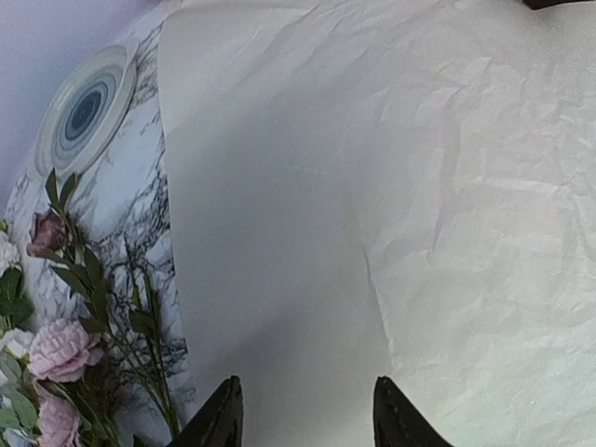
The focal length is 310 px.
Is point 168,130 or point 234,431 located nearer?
point 234,431

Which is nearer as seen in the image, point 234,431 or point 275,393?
point 234,431

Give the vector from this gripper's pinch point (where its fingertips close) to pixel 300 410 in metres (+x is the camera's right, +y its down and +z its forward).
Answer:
(-0.003, 0.055, 0.075)

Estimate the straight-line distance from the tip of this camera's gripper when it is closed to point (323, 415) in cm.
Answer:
9.1

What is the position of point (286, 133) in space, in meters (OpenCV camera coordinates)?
(-0.012, -0.067, 0.213)

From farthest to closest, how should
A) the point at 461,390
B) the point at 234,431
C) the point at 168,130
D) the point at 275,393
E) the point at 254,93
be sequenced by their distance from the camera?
the point at 168,130 → the point at 254,93 → the point at 275,393 → the point at 461,390 → the point at 234,431

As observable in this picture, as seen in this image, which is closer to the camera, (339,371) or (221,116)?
(339,371)

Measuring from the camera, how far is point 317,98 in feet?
0.70

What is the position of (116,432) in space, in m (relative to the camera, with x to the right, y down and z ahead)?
(-0.163, 0.176, 0.201)

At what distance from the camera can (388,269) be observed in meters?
0.17

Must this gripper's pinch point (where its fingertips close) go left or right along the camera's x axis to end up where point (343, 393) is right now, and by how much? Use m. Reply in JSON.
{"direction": "right", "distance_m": 0.022}

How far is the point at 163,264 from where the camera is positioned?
0.722ft

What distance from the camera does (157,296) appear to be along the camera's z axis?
216mm

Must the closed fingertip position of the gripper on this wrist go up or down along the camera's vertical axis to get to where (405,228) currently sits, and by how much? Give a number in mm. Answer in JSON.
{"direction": "up", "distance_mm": 54}

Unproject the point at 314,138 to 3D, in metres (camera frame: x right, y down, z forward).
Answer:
(0.007, -0.061, 0.205)

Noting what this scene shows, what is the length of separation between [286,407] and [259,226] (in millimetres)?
116

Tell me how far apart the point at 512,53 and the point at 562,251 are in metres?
0.15

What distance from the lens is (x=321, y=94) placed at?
0.695 feet

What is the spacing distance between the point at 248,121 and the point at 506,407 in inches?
10.13

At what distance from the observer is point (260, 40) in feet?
0.81

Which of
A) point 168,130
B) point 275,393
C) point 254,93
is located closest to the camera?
point 275,393

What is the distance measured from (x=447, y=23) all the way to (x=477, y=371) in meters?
0.25

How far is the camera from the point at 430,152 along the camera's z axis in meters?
0.18

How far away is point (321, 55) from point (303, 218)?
0.438ft

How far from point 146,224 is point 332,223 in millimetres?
152

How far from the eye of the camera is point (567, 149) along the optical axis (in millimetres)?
151

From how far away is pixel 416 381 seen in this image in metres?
0.15
